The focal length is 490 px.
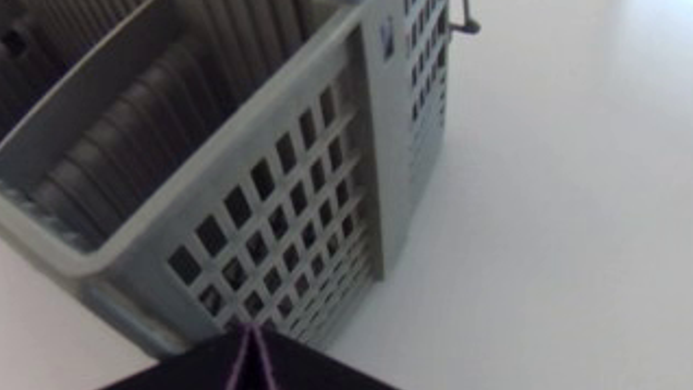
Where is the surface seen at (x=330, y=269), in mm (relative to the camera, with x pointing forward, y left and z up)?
(144, 5, -22)

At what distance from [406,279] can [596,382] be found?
82mm

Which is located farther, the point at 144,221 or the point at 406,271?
the point at 406,271

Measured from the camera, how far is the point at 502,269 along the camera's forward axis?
0.593 feet

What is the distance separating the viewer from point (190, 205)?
0.08 m

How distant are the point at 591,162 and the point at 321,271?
5.55 inches

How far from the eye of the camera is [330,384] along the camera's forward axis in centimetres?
7.0

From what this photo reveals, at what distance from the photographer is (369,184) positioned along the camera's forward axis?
0.14m

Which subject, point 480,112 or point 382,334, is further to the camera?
point 480,112

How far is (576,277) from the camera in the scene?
175mm

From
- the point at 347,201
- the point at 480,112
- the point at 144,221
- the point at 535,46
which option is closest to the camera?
the point at 144,221

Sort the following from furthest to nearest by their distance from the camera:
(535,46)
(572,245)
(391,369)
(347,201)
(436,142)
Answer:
(535,46) → (436,142) → (572,245) → (391,369) → (347,201)

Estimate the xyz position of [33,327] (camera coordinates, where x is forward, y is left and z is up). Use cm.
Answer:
(18.3, 13.8, -5.9)

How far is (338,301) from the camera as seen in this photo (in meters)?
0.16

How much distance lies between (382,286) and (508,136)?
94mm

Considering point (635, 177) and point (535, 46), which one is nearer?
point (635, 177)

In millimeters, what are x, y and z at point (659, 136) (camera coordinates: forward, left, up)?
(210, -158, 31)

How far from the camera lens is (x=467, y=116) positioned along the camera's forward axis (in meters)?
0.23

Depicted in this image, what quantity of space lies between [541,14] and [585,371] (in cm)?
20.8

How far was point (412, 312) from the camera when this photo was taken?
175 millimetres

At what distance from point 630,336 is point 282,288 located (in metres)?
0.13

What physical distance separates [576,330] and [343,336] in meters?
0.09

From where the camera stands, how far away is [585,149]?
21.0cm
